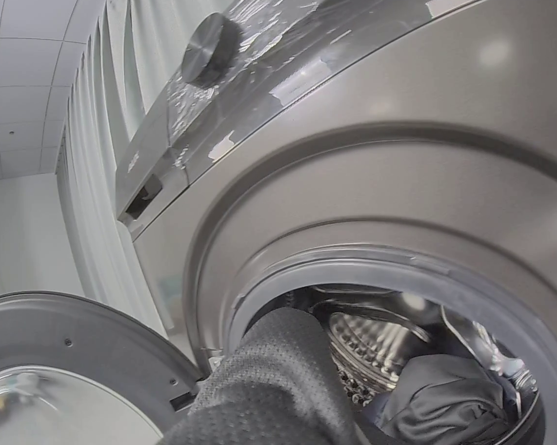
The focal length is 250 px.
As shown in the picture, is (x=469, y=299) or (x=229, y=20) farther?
(x=229, y=20)

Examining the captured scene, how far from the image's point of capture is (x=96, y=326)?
0.807 feet

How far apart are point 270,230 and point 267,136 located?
72 mm

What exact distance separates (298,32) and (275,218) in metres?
0.130

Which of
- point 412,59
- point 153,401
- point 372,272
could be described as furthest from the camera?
point 153,401

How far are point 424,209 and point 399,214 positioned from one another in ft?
0.049

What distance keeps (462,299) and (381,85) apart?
127 mm

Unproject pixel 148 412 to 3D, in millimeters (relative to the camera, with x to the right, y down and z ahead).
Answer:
(-160, 225, 237)

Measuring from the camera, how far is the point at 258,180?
0.631ft

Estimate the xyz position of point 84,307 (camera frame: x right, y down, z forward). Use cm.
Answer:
(-23.7, 9.8, 25.4)

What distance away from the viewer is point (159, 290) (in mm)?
352

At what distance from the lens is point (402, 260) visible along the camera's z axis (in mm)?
138

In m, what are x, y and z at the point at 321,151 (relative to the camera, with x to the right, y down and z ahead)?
(0.026, -0.045, 0.156)

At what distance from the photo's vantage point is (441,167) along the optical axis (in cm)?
11.7

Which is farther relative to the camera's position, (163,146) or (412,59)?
(163,146)

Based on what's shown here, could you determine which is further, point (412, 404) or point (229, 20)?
point (412, 404)

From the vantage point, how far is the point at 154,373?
255mm

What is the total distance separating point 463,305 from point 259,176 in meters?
0.161

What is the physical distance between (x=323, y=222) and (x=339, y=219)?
1.3 centimetres

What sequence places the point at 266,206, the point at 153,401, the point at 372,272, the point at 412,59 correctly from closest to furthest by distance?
the point at 412,59, the point at 372,272, the point at 266,206, the point at 153,401

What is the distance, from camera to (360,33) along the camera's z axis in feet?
0.393

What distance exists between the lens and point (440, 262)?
126 mm

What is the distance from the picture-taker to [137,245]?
1.218 ft
